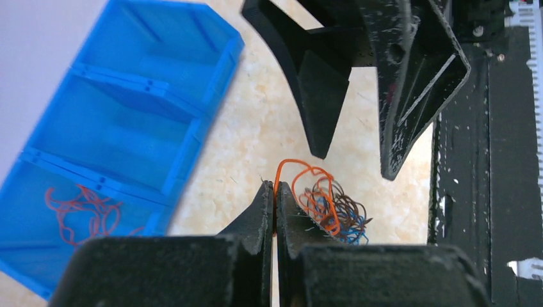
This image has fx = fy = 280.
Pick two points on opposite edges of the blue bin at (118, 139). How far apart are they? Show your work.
Actual size ≈ 25.2 cm
Edge pixels: (47, 108), (184, 185)
Size in pixels = √((184 − 47)² + (185 − 108)²) = 157 px
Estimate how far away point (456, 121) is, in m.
0.39
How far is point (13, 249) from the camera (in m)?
0.41
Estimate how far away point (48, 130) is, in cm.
43.9
